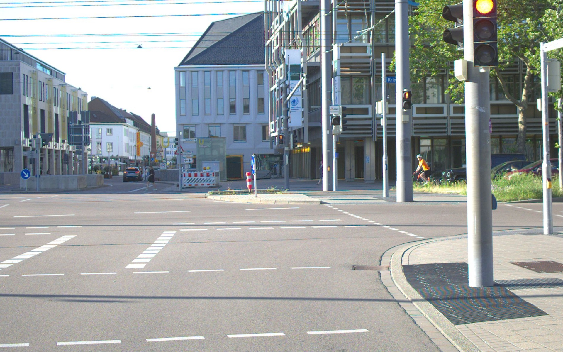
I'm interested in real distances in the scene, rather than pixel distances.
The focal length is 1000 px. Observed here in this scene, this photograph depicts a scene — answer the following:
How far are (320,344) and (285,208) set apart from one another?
61.8 ft

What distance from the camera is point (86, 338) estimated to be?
332 inches

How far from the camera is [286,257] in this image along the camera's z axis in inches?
585

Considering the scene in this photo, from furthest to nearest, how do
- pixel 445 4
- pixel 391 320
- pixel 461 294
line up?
1. pixel 445 4
2. pixel 461 294
3. pixel 391 320

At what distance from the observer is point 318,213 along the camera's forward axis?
25.3 m

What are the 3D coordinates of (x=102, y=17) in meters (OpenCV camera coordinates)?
(-6.47, -5.61, 36.60)

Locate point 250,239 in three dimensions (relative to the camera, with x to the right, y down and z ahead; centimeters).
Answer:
(-54, 122, 1842)

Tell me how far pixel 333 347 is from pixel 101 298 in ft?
12.0

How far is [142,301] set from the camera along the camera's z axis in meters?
10.5

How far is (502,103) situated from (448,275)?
56.6 meters

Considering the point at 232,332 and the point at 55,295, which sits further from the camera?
the point at 55,295

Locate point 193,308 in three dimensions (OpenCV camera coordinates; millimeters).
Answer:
(-859, 1349, 10038)

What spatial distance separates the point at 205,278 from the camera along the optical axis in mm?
12587

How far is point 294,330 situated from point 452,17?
167 feet

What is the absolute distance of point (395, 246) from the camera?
16938 millimetres

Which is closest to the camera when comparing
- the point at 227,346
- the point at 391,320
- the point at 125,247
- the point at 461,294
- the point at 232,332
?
the point at 227,346

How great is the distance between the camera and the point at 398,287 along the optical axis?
464 inches

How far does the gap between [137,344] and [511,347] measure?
3.01 meters

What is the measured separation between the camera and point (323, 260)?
14.6m

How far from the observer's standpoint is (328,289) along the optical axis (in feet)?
37.8

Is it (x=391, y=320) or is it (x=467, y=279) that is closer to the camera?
(x=391, y=320)

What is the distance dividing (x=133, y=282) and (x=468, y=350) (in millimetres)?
5311
